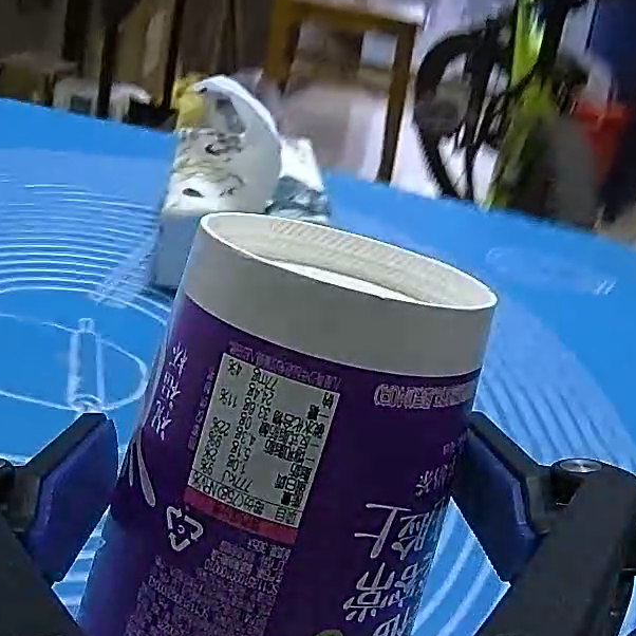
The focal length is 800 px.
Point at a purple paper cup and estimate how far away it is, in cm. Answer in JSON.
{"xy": [278, 501], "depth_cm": 10.8}
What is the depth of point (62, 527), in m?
0.10
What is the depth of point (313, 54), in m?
2.60
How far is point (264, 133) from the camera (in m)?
0.40
